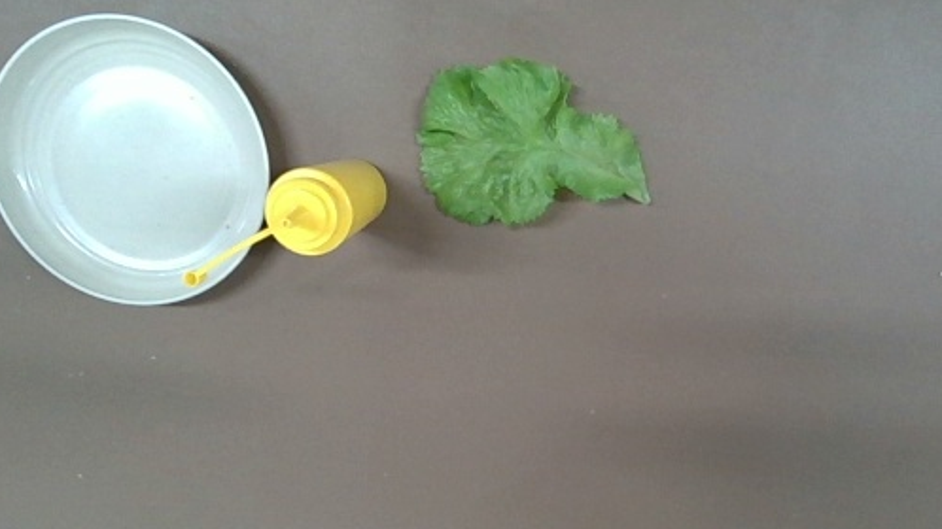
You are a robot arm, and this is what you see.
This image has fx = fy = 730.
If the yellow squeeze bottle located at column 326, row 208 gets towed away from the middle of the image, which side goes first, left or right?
Left.
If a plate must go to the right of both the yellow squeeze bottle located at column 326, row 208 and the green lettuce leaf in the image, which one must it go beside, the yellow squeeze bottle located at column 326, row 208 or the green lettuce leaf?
The green lettuce leaf.
